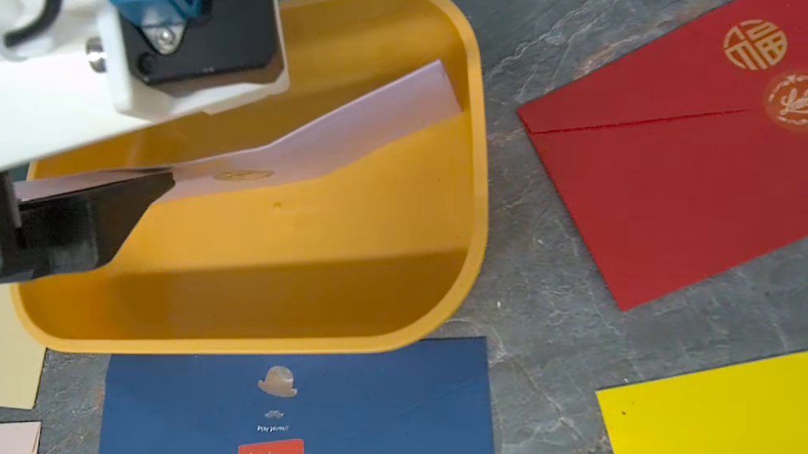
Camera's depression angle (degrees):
69
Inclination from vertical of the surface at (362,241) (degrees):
89
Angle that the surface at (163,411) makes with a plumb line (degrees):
89
